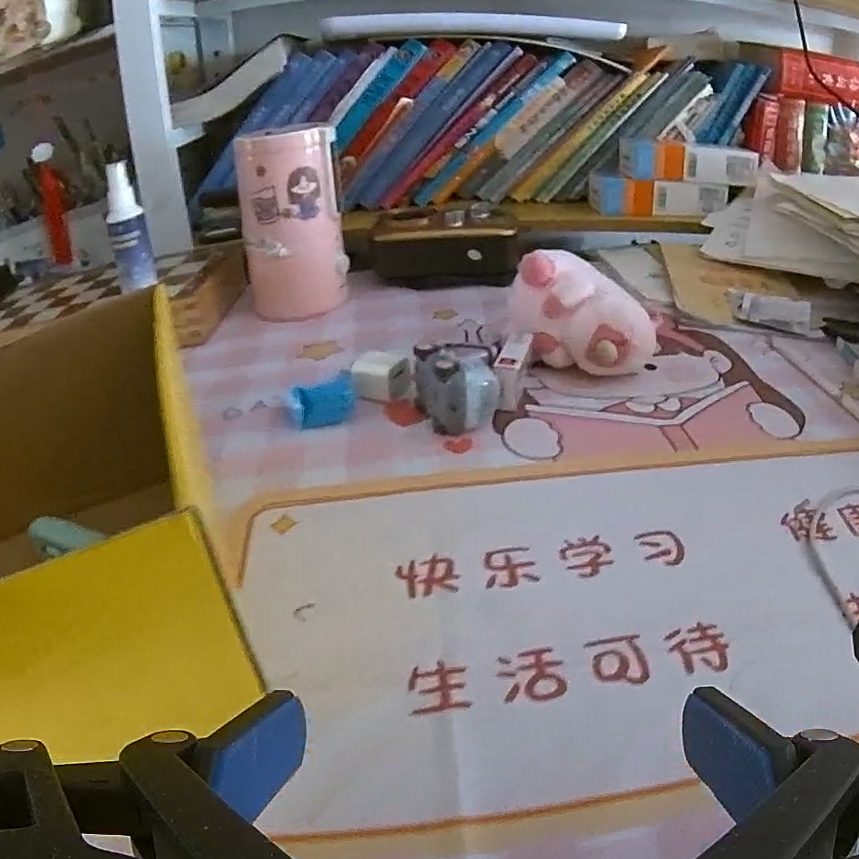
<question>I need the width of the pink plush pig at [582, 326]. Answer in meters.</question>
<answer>0.101</answer>
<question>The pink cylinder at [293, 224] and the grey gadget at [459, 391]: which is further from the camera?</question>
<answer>pink cylinder</answer>
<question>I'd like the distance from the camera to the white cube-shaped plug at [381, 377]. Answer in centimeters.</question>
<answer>41.6</answer>
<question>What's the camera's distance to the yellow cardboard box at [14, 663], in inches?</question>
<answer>6.1</answer>
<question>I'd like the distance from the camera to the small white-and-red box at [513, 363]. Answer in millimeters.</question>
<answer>414</answer>
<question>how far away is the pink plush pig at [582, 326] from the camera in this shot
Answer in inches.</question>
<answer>16.7</answer>
